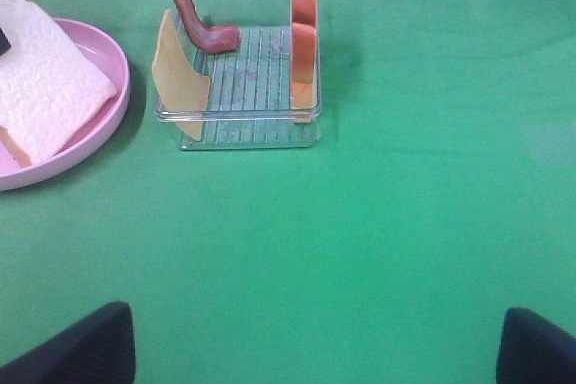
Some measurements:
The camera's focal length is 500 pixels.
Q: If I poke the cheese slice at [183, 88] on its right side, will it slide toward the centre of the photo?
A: No.
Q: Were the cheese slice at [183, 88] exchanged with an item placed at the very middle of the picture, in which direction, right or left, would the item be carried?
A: Left.
